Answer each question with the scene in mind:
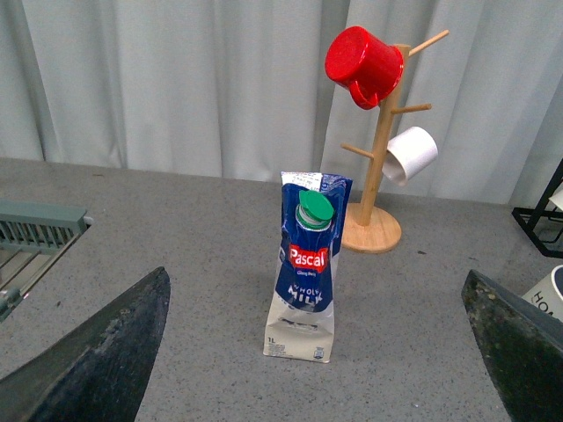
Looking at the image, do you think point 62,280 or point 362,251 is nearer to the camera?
point 62,280

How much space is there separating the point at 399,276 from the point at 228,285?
0.821ft

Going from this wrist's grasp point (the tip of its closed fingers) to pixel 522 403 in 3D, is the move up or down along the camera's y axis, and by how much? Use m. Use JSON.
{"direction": "down", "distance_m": 0.024}

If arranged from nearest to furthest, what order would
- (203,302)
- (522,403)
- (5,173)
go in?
(522,403) < (203,302) < (5,173)

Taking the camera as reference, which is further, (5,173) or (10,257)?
(5,173)

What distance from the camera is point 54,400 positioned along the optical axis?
57 mm

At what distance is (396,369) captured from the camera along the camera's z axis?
1.280ft

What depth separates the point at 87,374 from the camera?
6.4 cm

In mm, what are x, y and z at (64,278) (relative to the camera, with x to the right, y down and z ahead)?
(-297, 84, 476)

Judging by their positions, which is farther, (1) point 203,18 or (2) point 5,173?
(2) point 5,173

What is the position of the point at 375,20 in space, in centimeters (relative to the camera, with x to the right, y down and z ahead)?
(14.7, -30.9, 54.9)

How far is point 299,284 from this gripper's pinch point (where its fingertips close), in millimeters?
199

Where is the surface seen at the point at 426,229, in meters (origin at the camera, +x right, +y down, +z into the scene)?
(0.257, 0.022, 0.623)

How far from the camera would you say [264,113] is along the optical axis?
658 mm

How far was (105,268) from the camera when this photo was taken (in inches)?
19.54

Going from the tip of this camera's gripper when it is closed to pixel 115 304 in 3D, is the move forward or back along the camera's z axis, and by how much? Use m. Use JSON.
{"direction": "back", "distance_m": 0.022}

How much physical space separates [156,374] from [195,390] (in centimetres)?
4.8

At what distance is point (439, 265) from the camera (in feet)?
1.788

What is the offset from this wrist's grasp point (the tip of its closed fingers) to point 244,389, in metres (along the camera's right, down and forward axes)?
(-0.049, 0.160, 0.258)

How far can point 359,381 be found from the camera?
375 millimetres

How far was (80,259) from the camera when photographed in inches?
20.06

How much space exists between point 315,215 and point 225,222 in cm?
34.1

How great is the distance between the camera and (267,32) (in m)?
0.581

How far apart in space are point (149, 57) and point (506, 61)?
23.70 inches

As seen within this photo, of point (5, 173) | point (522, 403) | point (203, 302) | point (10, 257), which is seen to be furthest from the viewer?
point (5, 173)

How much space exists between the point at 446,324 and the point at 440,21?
446mm

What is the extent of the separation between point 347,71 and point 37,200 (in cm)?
58.3
